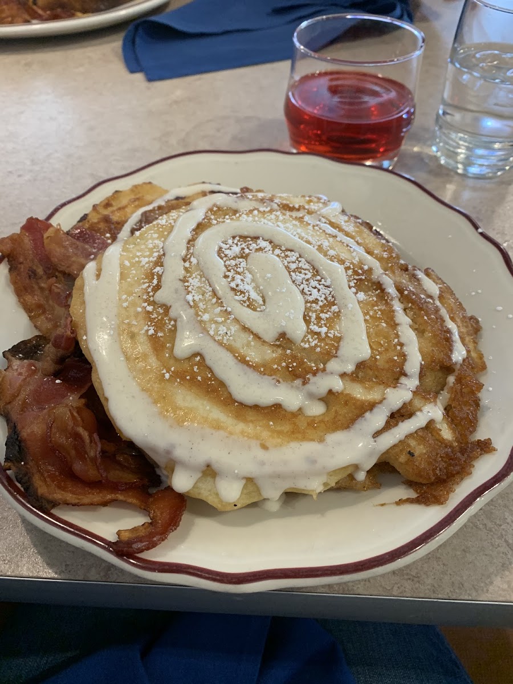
The estimated depth of the water glass at 353,86 from the camera is 500 mm.
The estimated depth of the crispy bacon at 72,249 from the camera is 397 mm.
The estimated depth of the cinnamon roll pancake at 276,349 from the camera is 341 mm.
Edge to edge, the crispy bacon at 72,249 spans 32 mm.
In reality, the water glass at 353,86 is 82 mm wide.
